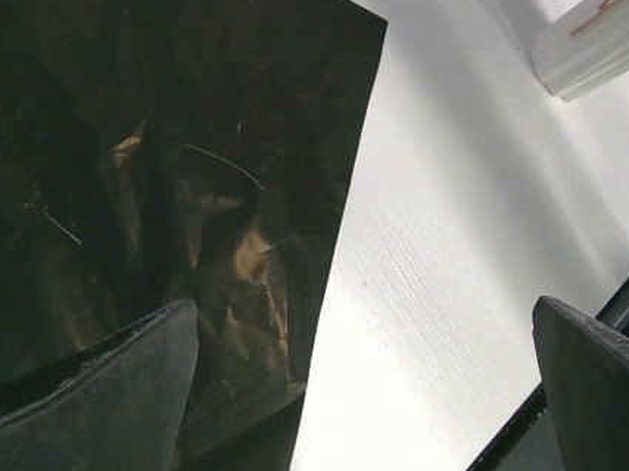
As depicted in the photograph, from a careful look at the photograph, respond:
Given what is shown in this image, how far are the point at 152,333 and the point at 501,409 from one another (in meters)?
0.411

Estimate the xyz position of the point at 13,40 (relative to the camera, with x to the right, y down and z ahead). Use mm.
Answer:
(-191, -125, 387)

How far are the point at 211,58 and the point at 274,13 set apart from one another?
7.1 centimetres

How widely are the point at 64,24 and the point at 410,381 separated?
1.154ft

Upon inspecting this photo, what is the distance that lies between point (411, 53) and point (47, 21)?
0.950ft

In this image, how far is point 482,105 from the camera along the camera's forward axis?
53.6 centimetres

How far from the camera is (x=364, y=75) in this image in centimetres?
48.9

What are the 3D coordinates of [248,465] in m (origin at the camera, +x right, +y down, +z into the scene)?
(-0.043, 0.150, 0.378)

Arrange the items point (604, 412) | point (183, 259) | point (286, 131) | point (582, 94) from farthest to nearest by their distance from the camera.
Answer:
point (582, 94)
point (286, 131)
point (183, 259)
point (604, 412)

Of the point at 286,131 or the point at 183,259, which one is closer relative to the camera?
the point at 183,259

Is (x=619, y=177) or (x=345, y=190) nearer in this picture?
(x=345, y=190)

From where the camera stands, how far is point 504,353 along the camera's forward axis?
47.9cm

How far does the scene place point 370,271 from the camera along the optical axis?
0.448 m

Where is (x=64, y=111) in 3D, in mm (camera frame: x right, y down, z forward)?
(-160, -80, 388)

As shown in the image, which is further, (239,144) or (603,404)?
(239,144)

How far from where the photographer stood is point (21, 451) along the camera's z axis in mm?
78

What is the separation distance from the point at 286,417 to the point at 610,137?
18.17 inches

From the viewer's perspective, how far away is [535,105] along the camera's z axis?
564mm

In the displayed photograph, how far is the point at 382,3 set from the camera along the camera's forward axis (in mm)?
517

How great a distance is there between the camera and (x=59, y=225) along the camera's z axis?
371 mm

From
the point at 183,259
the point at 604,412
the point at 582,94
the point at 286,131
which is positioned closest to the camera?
the point at 604,412

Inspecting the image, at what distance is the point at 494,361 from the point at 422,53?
0.926ft

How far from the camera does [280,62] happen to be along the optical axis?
1.506ft
